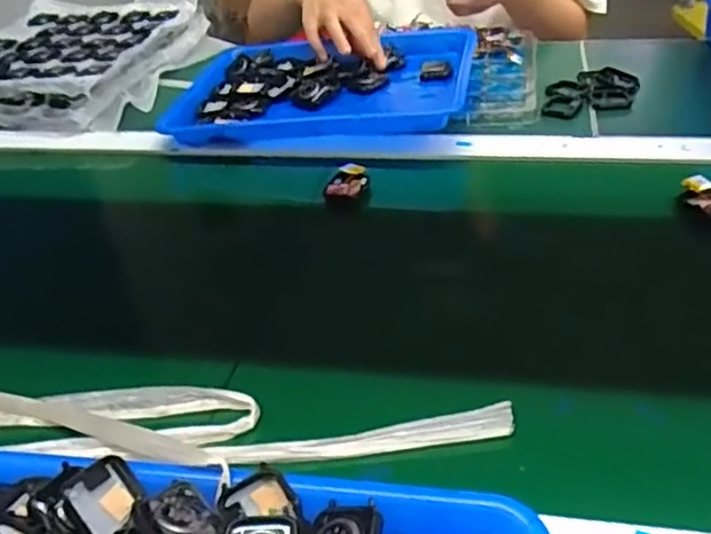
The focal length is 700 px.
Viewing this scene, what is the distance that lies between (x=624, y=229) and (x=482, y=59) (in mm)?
378

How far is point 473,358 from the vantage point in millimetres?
1135

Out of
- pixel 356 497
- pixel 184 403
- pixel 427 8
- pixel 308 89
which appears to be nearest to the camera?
pixel 356 497

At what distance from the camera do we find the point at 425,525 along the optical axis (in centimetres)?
35.5

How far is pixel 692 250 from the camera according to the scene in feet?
3.297

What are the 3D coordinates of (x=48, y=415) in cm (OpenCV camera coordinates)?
(-19.9, 9.6, 46.1)

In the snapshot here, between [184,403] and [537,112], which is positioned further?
[537,112]

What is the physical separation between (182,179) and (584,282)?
64.9cm

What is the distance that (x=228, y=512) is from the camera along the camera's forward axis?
0.360 m

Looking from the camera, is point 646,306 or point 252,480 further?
point 646,306

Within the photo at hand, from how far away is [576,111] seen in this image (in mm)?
730

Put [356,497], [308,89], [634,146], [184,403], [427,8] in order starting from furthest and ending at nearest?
[427,8], [308,89], [634,146], [184,403], [356,497]

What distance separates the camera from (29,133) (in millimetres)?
808

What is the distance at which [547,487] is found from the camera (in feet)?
1.717

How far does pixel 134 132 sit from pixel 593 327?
0.722m

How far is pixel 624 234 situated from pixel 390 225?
359mm

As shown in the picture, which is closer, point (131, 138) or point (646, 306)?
point (131, 138)

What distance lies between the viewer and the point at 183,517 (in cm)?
34.0

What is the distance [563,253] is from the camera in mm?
1088

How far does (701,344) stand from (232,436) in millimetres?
825

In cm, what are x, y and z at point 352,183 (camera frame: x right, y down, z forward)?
(-0.3, -7.6, 64.0)

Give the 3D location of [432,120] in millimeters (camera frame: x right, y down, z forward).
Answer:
(75, -143, 683)

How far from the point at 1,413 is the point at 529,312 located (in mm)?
822
